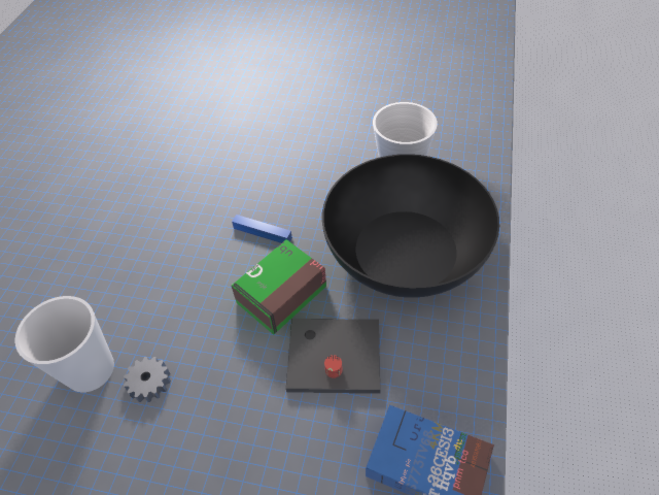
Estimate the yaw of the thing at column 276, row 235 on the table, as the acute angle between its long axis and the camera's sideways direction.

22 deg

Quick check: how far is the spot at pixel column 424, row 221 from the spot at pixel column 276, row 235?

7 in

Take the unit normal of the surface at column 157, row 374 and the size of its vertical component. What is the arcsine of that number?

89 deg

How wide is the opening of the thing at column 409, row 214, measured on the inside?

7 in

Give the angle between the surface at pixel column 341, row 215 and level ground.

57 deg

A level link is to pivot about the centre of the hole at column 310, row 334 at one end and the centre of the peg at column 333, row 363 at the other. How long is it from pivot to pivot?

2 in

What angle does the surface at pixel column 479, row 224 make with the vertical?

31 deg

